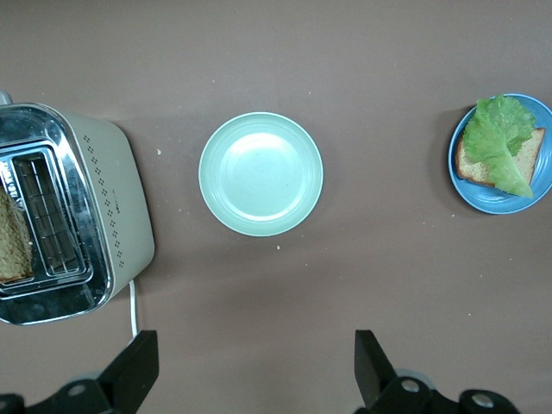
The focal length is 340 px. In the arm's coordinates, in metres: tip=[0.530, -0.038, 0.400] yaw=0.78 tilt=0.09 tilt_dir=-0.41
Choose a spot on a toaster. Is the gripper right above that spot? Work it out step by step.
Toaster: at (70, 176)
Where the gripper would land: (264, 207)
Gap right in the picture ≈ -0.213 m
Gap up in the picture ≈ 0.068 m
Picture right, in the arm's axes = (cos(yaw), sin(yaw)) = (cos(0.78), sin(0.78)) = (0.711, 0.703)
Picture up, in the arm's axes = (-sin(yaw), cos(yaw)) = (-0.703, 0.711)
Move = gap right · picture right + gap up · picture up = -0.213 · (0.711, 0.703) + 0.068 · (-0.703, 0.711) = (-0.199, -0.101) m
Goal = tip + move = (0.530, -0.038) + (-0.199, -0.101) = (0.331, -0.139) m
Length of the move = √((-0.199)² + (-0.101)²) = 0.223 m
Lined up (within 0.02 m)? 0.223 ≥ 0.02, so no
